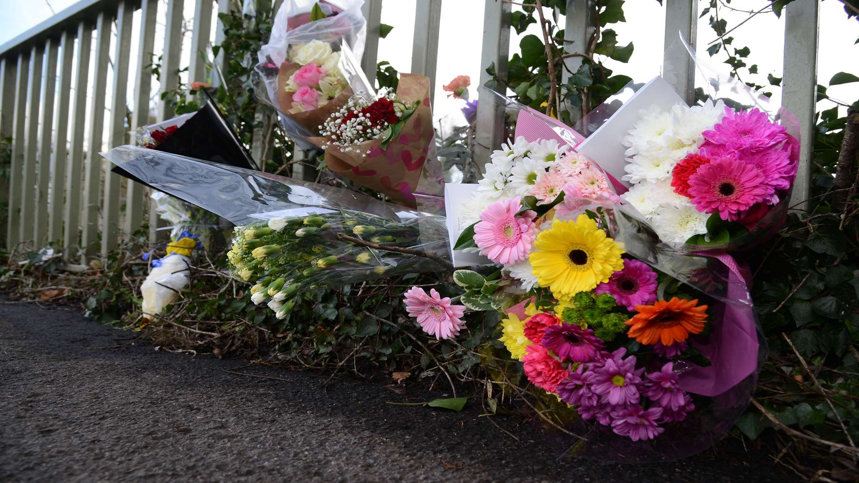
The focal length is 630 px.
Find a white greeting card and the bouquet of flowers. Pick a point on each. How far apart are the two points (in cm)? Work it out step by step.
White greeting card: at (622, 124), depth ≈ 74.7 cm
Bouquet of flowers: at (708, 171), depth ≈ 64.5 cm
Offset across the image ≈ 8.8 cm
Depth offset = 74.7 - 64.5 = 10.2 cm
Straight-line distance = √(offset across the image² + depth offset²) = √(8.8² + 10.2²) = 13.5 cm
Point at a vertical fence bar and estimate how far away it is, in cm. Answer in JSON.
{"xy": [96, 138], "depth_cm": 221.8}
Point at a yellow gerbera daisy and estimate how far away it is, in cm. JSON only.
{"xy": [574, 257], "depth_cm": 66.7}
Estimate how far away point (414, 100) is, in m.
1.088
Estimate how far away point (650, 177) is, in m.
0.694
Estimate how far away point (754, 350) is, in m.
0.617
